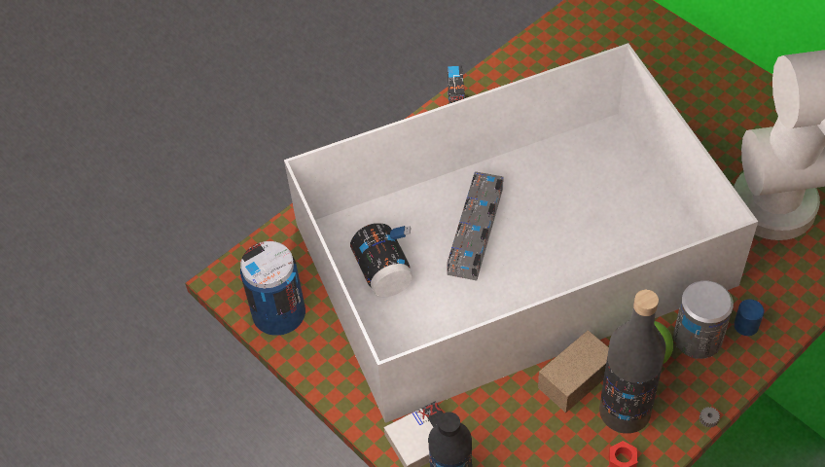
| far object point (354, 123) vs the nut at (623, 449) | Point (354, 123) |
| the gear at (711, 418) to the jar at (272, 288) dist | 0.67 meters |
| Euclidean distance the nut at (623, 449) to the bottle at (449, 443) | 0.28 meters |
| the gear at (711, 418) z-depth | 1.84 meters |
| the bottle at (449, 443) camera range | 1.69 meters |
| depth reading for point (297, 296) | 1.92 meters |
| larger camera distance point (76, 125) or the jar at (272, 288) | Point (76, 125) |
